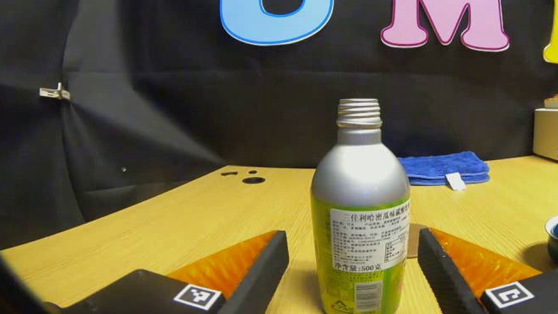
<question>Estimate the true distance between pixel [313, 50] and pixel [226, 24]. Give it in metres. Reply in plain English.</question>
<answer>distance from pixel [313, 50] to pixel [226, 24] is roughly 0.24 m</answer>
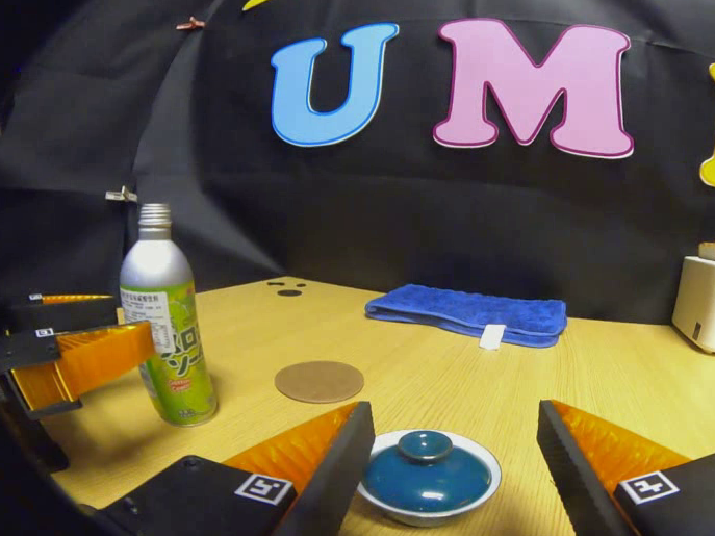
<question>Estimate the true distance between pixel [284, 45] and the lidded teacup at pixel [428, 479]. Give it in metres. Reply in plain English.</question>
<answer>distance from pixel [284, 45] to the lidded teacup at pixel [428, 479] is roughly 0.94 m</answer>
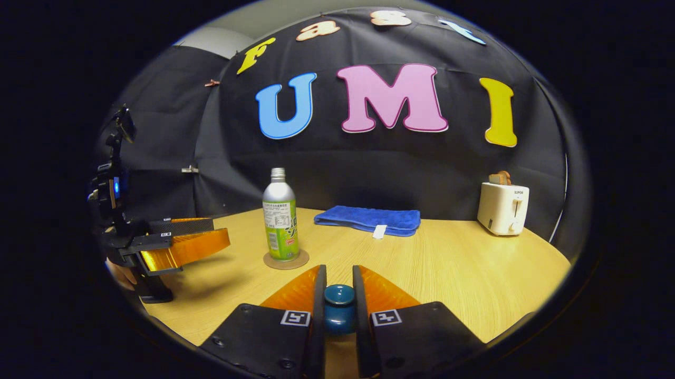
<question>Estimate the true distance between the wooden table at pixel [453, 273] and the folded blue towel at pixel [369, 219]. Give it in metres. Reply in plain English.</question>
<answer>distance from the wooden table at pixel [453, 273] to the folded blue towel at pixel [369, 219] is roughly 0.37 m</answer>
